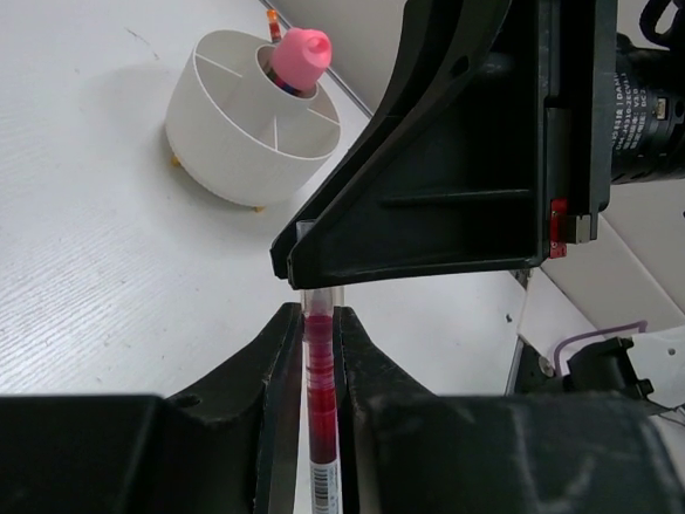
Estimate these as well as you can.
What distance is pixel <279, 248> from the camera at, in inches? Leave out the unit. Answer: 5.9
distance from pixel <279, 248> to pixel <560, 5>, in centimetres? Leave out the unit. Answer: 11.3
